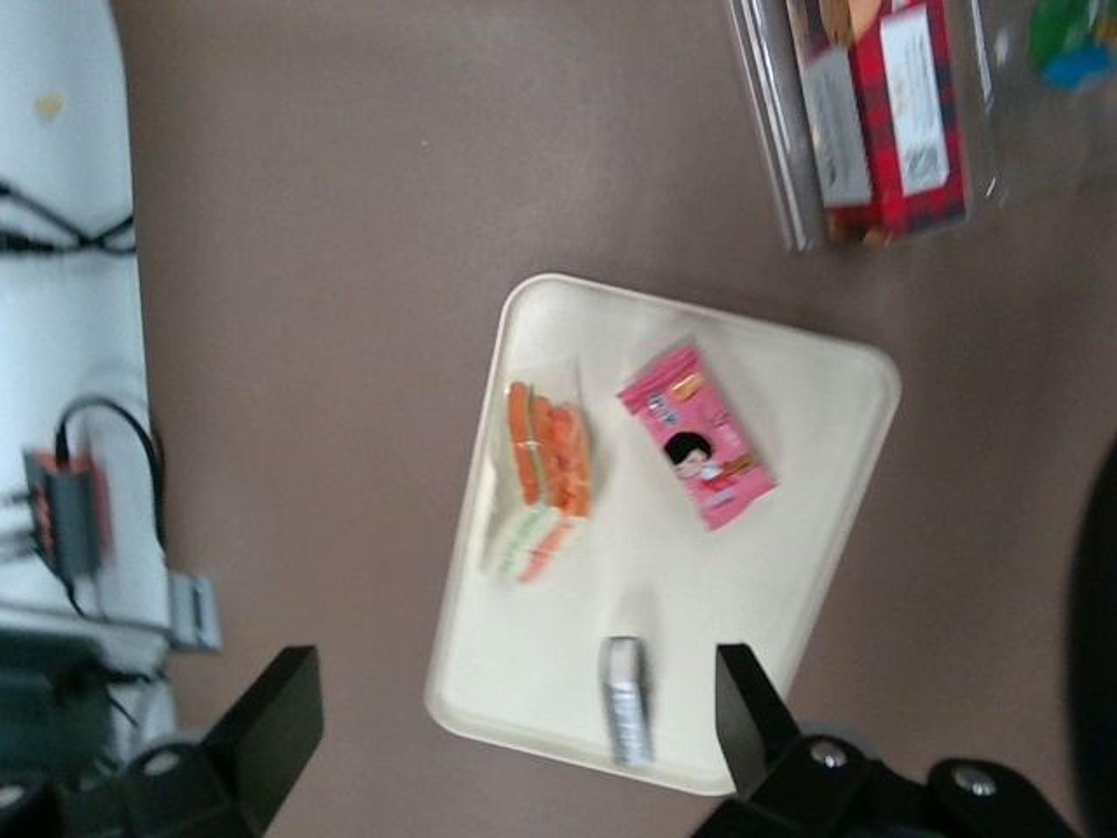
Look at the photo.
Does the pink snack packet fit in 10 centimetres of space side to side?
Yep.
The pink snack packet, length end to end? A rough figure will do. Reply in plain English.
11 centimetres or so.
